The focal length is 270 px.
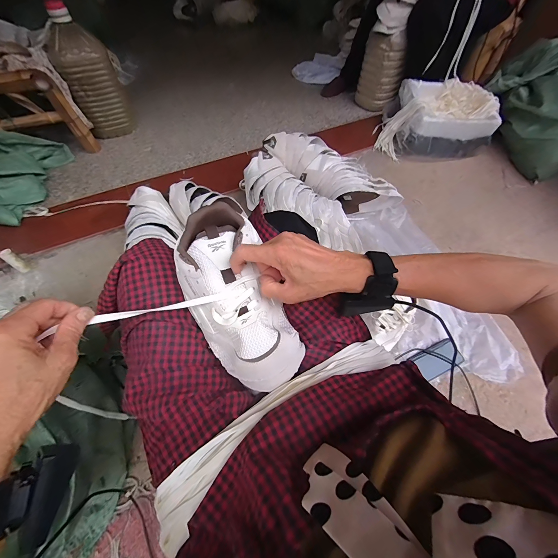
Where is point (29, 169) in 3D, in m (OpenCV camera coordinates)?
(-0.890, -0.392, 0.951)

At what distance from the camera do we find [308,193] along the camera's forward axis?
844 millimetres

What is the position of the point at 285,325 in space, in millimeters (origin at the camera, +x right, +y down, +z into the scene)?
(9, 64, 370)

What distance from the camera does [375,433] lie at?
230mm

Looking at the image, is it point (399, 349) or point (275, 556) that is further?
point (399, 349)

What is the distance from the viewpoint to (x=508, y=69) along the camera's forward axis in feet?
3.67

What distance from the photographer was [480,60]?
1.11 meters

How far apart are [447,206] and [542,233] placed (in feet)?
1.27

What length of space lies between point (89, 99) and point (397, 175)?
4.119ft

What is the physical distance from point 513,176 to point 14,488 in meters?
1.60

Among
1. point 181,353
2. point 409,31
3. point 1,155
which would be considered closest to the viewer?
point 181,353

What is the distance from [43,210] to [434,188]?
56.45 inches

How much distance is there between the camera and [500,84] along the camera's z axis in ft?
3.42

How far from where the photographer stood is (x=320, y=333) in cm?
38.7

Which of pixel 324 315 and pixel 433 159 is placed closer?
pixel 324 315

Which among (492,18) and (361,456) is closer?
(361,456)

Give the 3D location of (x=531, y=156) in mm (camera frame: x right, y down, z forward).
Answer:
(1017, -491, 1073)

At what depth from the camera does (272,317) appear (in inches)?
14.13

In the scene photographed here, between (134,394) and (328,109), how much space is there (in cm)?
141.0

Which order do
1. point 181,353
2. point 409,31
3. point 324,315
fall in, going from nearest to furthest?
point 181,353
point 324,315
point 409,31

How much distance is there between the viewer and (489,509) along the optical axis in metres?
0.15

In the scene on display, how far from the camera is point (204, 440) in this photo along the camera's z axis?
0.32m

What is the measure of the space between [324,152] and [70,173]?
3.176ft
